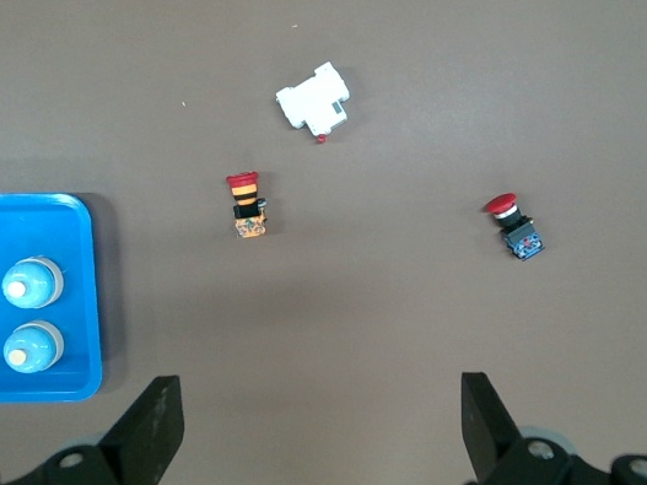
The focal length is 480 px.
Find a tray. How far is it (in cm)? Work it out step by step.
Location: (1, 228)
Edge pixels: (29, 194), (29, 400)
Apparent size = 400 - 194 = 206 px
Real size ~ 26.2 cm
Distance = focal length * real size / apparent size = 480 * 26.2 / 206 = 61.0 cm
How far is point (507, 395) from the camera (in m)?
0.619
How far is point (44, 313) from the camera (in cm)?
61.4
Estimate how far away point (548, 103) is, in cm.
58.0
